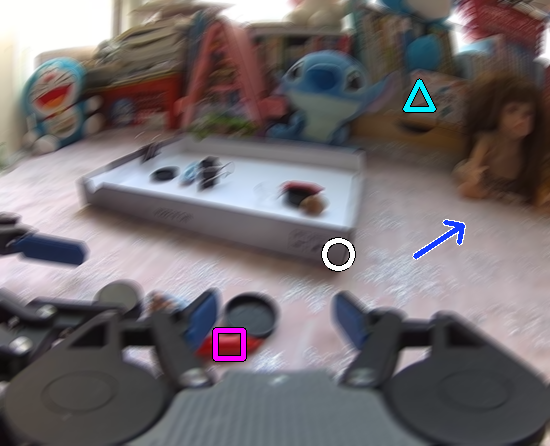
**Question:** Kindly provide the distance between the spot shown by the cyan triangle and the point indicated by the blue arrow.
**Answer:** 30.9 cm.

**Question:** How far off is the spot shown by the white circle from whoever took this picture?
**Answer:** 21.0 cm.

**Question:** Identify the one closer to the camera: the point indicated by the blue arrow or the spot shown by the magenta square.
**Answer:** The spot shown by the magenta square.

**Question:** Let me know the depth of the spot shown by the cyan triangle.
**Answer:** 46.0 cm.

